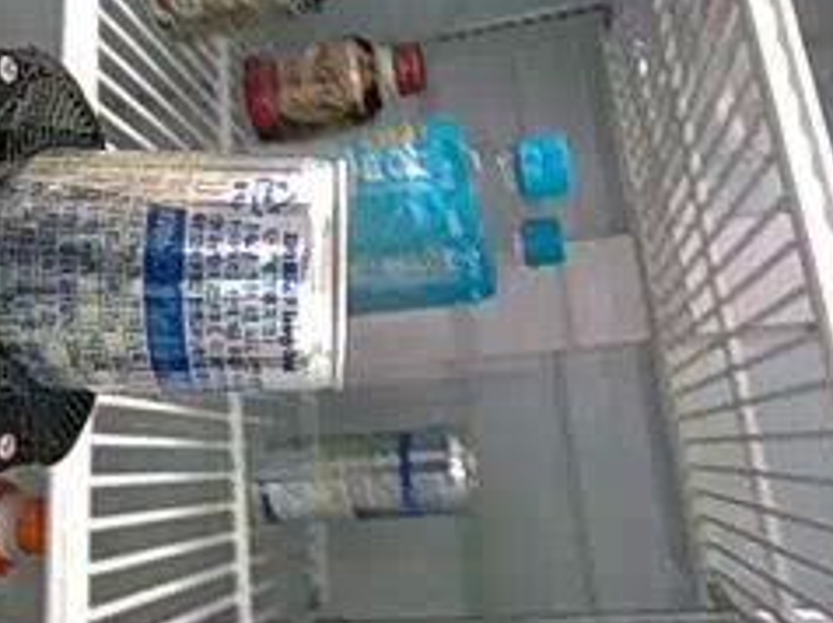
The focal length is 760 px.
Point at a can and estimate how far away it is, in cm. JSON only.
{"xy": [131, 267], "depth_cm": 14.7}
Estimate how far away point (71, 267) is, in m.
0.146
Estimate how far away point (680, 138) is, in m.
0.433
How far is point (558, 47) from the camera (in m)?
0.644
